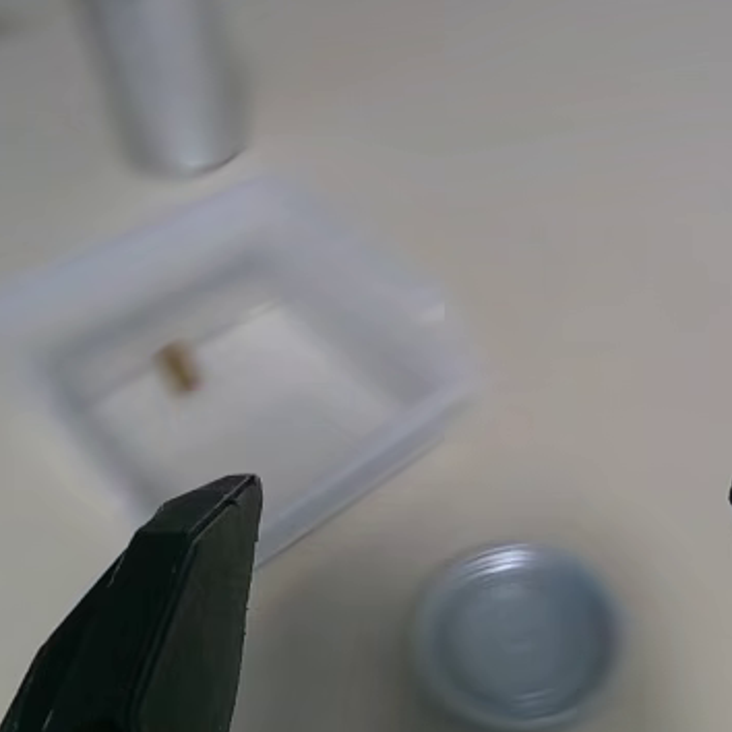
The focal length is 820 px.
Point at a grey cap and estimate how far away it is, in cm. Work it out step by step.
Location: (515, 642)
Opposite edges: (414, 637), (619, 637)
Size in the image = 619 - 414 = 205 px
Real size: about 5.1 cm
Depth = focal length * real size / size in the image = 820 * 5.1 / 205 = 20.4 cm
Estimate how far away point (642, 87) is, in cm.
39.7
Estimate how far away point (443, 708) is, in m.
0.20
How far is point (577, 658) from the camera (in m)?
0.20
